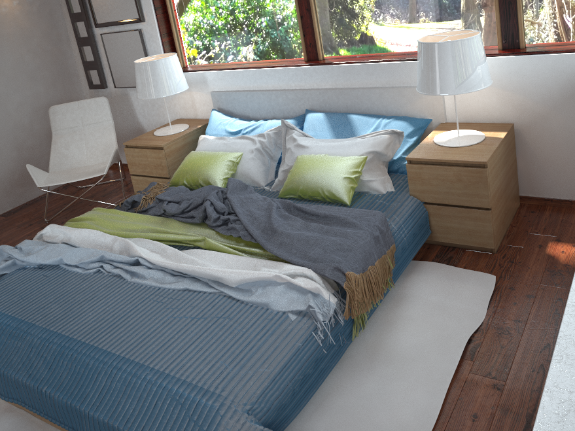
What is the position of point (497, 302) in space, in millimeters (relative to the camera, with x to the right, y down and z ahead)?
(945, 381, 2701)

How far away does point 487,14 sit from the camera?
3.21 metres

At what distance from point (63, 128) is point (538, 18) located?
3739 millimetres

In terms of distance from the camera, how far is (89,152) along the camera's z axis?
4789mm

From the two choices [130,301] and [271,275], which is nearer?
[271,275]

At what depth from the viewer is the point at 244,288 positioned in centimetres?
251

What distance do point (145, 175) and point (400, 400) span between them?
2.77 m

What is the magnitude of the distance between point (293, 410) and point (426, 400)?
49cm

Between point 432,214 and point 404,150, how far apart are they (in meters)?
0.46

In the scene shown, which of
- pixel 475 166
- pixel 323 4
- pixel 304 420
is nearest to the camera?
pixel 304 420

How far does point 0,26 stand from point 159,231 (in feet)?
9.29

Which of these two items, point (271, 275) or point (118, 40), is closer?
point (271, 275)

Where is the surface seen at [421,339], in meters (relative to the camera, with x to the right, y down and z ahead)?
(0.56, 0.51, 2.54)

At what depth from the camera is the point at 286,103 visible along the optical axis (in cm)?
407

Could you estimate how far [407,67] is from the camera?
349 centimetres

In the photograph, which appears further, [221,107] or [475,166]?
[221,107]

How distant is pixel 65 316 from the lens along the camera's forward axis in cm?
263

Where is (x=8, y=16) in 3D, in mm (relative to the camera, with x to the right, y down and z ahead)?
(-2381, -1676, 4629)

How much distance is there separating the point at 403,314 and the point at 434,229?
66 cm

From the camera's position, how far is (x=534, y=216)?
3326 millimetres

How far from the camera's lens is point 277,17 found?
3.99 m

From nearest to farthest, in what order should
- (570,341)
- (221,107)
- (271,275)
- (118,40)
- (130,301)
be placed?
1. (570,341)
2. (271,275)
3. (130,301)
4. (221,107)
5. (118,40)

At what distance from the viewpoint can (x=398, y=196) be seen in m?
3.16
